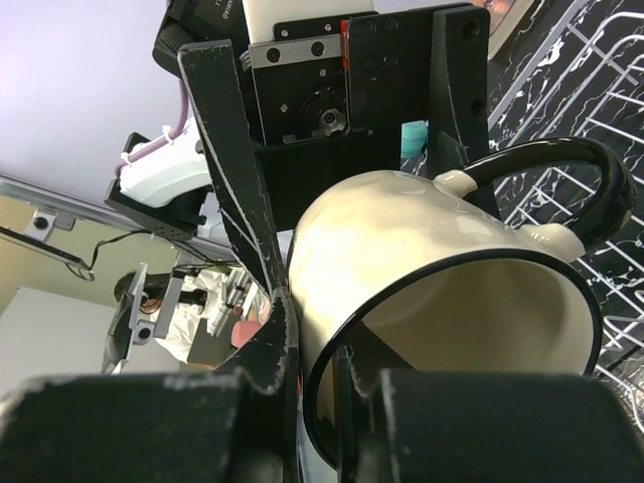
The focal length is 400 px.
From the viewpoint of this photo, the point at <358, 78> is 17.7 cm away.
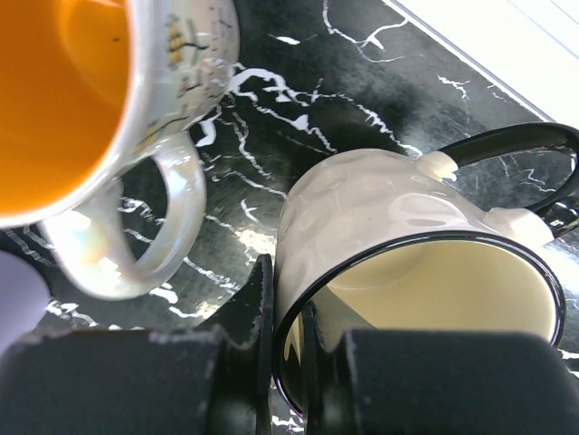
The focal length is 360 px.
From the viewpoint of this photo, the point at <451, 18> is 16.7 cm away.
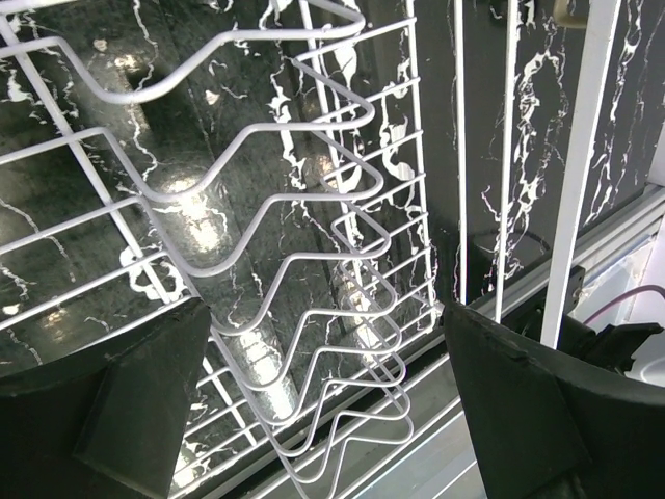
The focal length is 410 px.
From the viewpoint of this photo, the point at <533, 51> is 30.4 cm away.
